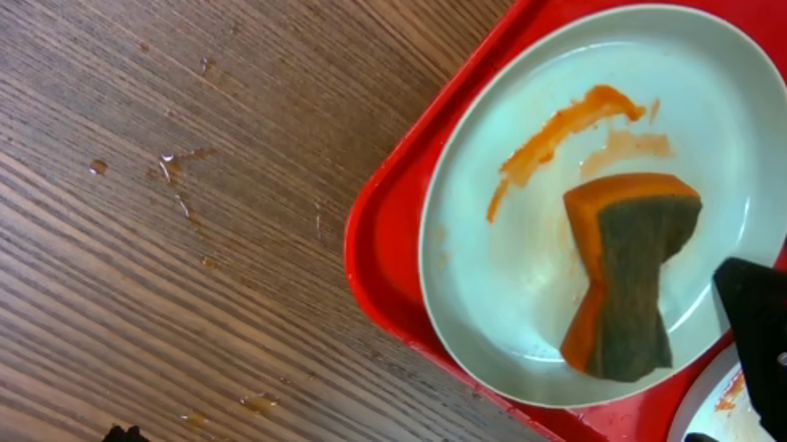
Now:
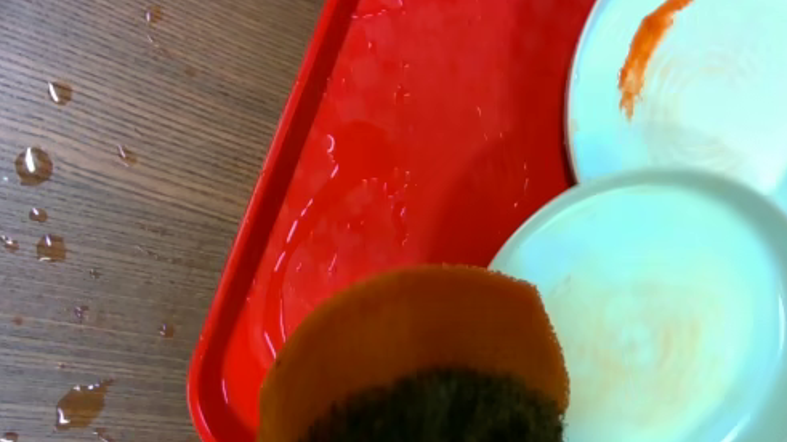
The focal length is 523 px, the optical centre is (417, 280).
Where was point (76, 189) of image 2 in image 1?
out of view
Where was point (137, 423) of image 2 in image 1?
[220, 203]
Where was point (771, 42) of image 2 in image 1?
out of view
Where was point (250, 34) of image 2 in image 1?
out of view
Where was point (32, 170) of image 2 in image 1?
out of view
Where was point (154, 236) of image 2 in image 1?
[307, 13]
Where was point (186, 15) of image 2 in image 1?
out of view
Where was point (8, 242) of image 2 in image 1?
out of view
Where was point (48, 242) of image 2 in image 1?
out of view
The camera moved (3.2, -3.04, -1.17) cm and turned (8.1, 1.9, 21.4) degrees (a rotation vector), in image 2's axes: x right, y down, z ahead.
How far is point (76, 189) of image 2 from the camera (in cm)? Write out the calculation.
In image 1: out of view, so can't triangulate
Depth by eye ~ 19.8 cm
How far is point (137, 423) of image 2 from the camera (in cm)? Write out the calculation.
In image 1: (220, 203)
Lens distortion: small
Without the rotation = (220, 203) rotated by (-8.1, -1.9, -21.4) degrees = (199, 356)
Shift in y = 356 - 423 = -67 px
Pixels from centre = 356 - 280 = 76 px
Depth = (focal length * move down - pixels from centre * move ahead) / shift = (523 * (-3.04) - 76 * (-1.17)) / (-67) = (-1589.92 - (-88.92)) / (-67) = -1501 / (-67) = 22.4 cm
